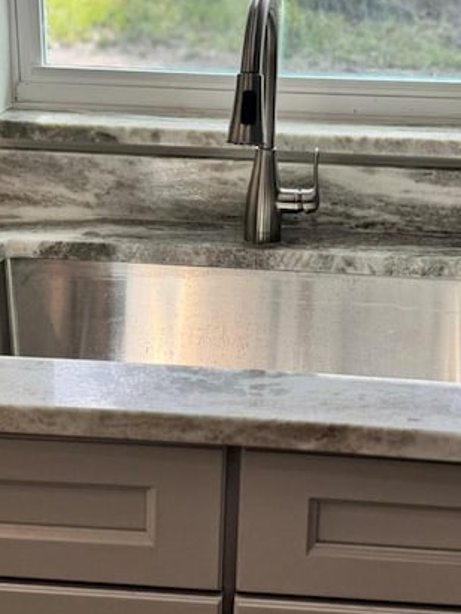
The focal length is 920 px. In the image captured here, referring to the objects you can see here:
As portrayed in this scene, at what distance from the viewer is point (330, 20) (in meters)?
1.51

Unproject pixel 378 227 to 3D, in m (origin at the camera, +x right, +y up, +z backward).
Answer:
(0.25, 0.13, -1.51)

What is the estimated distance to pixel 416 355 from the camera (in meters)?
1.41

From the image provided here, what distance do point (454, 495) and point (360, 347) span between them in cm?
50

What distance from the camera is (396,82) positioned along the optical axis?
1.53 m

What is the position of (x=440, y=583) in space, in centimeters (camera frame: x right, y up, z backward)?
(22, -28, -98)

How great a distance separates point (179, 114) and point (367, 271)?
17.8 inches

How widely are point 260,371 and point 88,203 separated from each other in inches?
25.9

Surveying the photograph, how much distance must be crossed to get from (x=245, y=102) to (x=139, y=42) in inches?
15.1

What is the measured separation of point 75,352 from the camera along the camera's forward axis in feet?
4.76

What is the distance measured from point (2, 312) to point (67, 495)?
0.49m

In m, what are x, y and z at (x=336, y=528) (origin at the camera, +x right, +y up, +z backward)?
(0.11, -0.22, -0.97)

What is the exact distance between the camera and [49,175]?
5.00 ft

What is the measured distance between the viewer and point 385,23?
1.50 meters

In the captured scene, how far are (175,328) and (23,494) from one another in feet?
1.58

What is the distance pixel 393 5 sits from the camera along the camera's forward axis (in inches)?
58.7

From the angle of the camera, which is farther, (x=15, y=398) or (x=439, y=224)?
(x=439, y=224)

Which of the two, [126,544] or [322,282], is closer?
[126,544]

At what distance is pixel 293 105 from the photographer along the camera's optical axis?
5.08 feet

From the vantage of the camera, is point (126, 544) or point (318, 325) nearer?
point (126, 544)

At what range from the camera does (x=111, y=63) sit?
1.58 m
